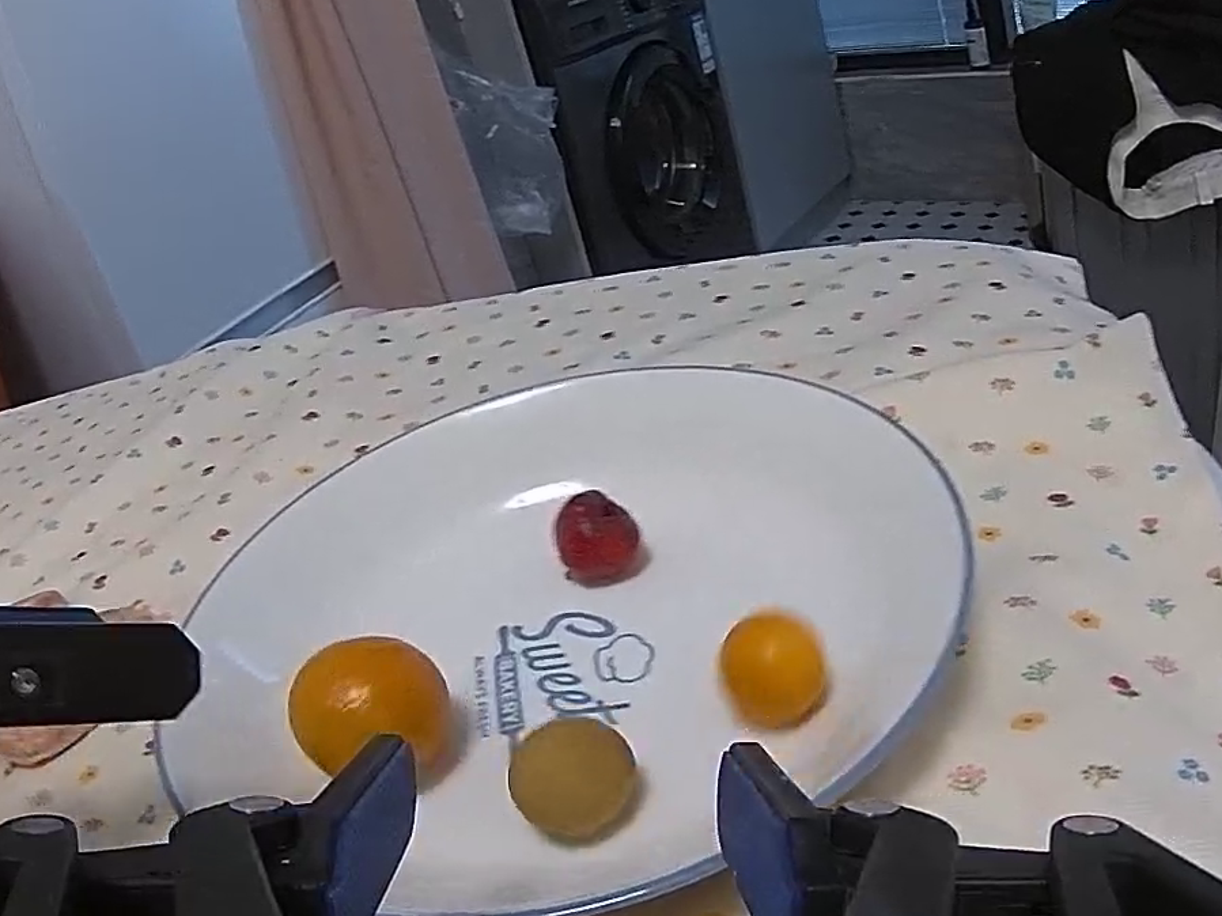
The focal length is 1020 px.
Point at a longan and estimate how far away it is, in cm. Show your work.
Position in the image: (572, 778)
Edges: (546, 723), (603, 837)
Apparent size = √((603 - 546)² + (837 - 723)²) = 127 px
True size ≈ 2.8 cm
Depth = focal length · true size / apparent size = 1020 · 2.8 / 127 = 22.5 cm
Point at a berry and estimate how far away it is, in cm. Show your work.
Position in the image: (598, 536)
Edges: (577, 493), (616, 583)
Apparent size = √((616 - 577)² + (583 - 493)²) = 98 px
True size ≈ 2.8 cm
Depth = focal length · true size / apparent size = 1020 · 2.8 / 98 = 29.1 cm
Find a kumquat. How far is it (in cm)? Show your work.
Position in the image: (771, 667)
Edges: (754, 613), (793, 729)
Apparent size = √((793 - 754)² + (729 - 613)²) = 122 px
True size ≈ 2.8 cm
Depth = focal length · true size / apparent size = 1020 · 2.8 / 122 = 23.4 cm
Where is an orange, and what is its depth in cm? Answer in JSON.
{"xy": [370, 700], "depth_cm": 23.4}
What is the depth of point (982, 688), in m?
0.214
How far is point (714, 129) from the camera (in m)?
2.041
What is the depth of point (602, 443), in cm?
32.6
